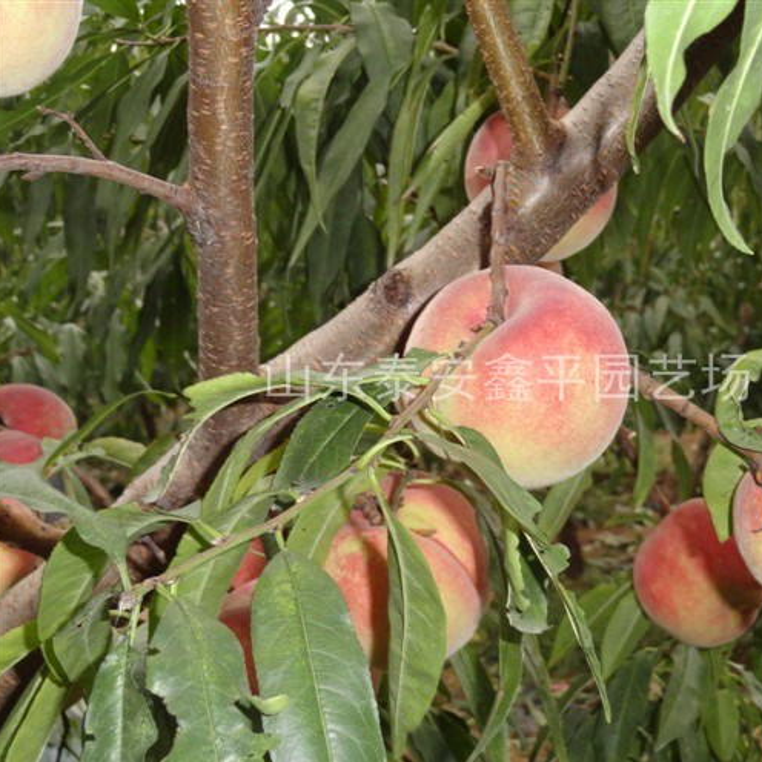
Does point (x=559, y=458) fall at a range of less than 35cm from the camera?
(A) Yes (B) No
B
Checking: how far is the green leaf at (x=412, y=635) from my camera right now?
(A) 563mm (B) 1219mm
A
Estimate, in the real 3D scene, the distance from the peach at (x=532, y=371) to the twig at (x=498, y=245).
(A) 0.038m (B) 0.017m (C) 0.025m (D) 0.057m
D
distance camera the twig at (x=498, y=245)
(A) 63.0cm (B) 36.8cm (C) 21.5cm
A
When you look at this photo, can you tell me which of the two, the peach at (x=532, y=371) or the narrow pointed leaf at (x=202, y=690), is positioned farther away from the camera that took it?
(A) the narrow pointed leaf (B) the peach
B
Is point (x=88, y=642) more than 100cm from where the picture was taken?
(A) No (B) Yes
A
